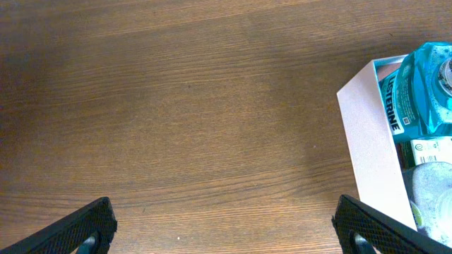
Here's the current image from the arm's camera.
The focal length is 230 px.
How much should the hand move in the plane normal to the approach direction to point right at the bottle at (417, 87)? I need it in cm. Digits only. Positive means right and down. 15.1, -2.1
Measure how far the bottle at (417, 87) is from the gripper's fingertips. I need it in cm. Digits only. 18.5
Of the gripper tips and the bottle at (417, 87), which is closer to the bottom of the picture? the gripper tips
